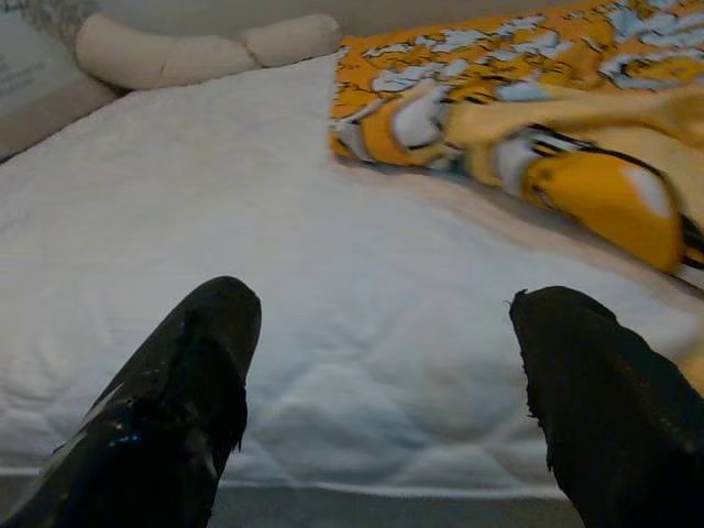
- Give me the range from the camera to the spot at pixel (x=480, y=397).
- 320 mm
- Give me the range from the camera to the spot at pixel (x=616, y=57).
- 737 mm
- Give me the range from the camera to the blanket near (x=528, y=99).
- 442 mm
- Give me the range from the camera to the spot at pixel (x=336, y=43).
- 1262 mm
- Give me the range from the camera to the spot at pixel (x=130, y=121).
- 1020 mm
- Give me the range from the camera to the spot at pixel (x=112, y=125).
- 1019 mm
